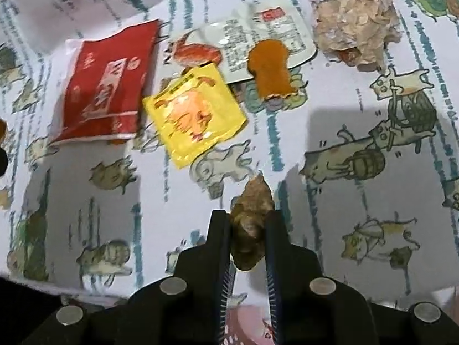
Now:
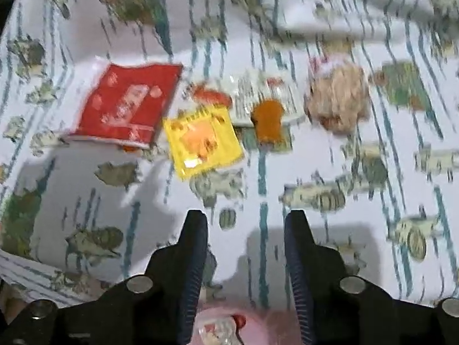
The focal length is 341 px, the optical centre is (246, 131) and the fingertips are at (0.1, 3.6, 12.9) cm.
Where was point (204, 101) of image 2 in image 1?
[188, 61]
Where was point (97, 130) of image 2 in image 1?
[80, 127]
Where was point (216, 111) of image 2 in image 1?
[203, 73]
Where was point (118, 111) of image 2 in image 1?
[96, 99]
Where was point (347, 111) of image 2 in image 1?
[367, 41]
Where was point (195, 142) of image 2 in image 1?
[186, 117]
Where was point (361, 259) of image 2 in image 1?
[412, 240]
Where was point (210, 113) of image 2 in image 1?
[195, 77]
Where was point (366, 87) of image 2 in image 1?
[388, 0]
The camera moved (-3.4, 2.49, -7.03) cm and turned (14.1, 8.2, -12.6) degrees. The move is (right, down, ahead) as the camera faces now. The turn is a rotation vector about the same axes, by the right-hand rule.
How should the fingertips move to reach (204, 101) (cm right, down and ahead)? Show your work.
Same point in image 1: (188, 61)
Lens distortion: small
With the camera's turn undone = (188, 61) rotated by (-14.1, -8.2, 12.6) degrees = (146, 128)
Disparity in x = 146 - 204 = -58 px
Pixels from centre = 146 - 246 = -100 px
Depth = (focal length · move right - pixels from centre · move ahead) / disparity = (341 · (-3.4) - (-100) · (-7.03)) / (-58) = (-1159.4 - 703) / (-58) = -1862.4 / (-58) = 32.1 cm
Right of the camera = (x - centre x) · depth / focal length = (204 - 246) · 32.1 / 341 = -4.0 cm
Down from the camera = (y - centre y) · depth / focal length = (101 - 131) · 32.1 / 341 = -2.8 cm
Offset = (right, down, depth) - fingertips = (-4.0, -2.8, 32.1) - (0.1, 3.6, 12.9) = (-4.1, -6.4, 19.2) cm
Between the fingers? no
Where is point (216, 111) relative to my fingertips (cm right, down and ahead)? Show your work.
Same point in image 1: (203, 73)
Lens distortion: small
With the camera's turn undone = (203, 73) rotated by (-14.1, -8.2, 12.6) degrees = (158, 143)
Disparity in x = 158 - 216 = -58 px
Pixels from centre = 158 - 246 = -88 px
Depth = (focal length · move right - pixels from centre · move ahead) / disparity = (341 · (-3.4) - (-88) · (-7.03)) / (-58) = (-1159.4 - 618.64) / (-58) = -1778.04 / (-58) = 30.7 cm
Right of the camera = (x - centre x) · depth / focal length = (216 - 246) · 30.7 / 341 = -2.7 cm
Down from the camera = (y - centre y) · depth / focal length = (111 - 131) · 30.7 / 341 = -1.8 cm
Offset = (right, down, depth) - fingertips = (-2.7, -1.8, 30.7) - (0.1, 3.6, 12.9) = (-2.8, -5.4, 17.8) cm
Between the fingers? no
